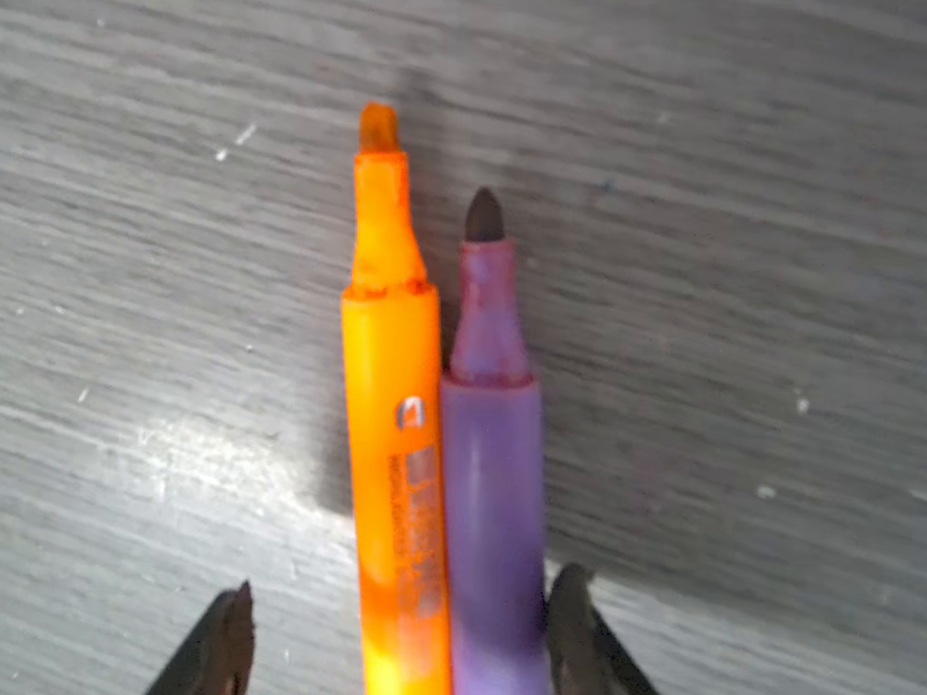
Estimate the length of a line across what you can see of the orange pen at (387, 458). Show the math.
Actual size: about 1.3 cm
Opposite edges: (351, 460), (439, 457)
Size in the image = sqrt((439 - 351)^2 + (460 - 457)^2) = 88 px
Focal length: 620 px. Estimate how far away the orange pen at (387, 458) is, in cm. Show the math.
Depth = focal length * actual size / size in the image = 620 * 1.3 / 88 = 9.2 cm
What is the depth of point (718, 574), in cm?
10.0
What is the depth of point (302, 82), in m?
0.099
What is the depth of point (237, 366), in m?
0.112
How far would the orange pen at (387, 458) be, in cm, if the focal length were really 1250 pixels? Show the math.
Depth = focal length * actual size / size in the image = 1250 * 1.3 / 88 = 18.5 cm
